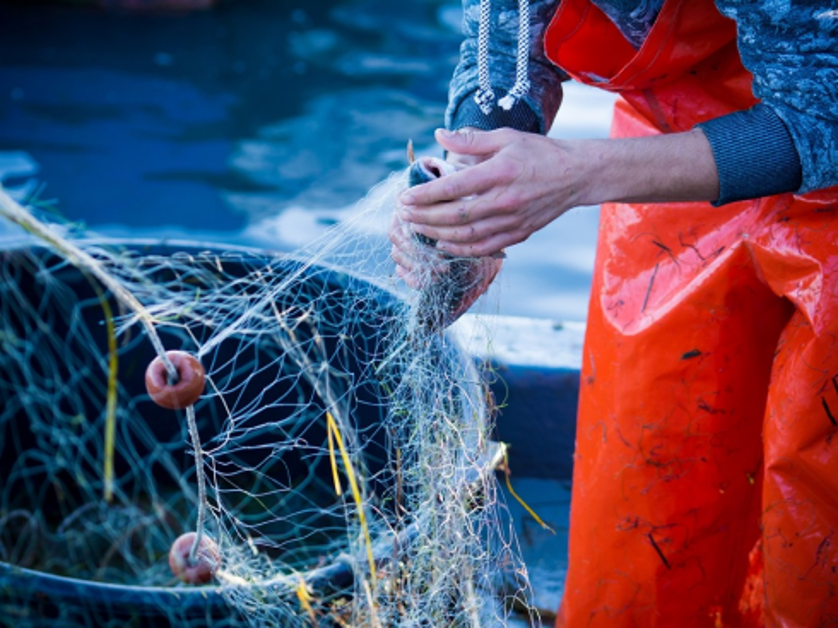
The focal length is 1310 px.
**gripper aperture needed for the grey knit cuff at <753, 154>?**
9 centimeters

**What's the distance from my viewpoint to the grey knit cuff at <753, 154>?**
122 centimeters

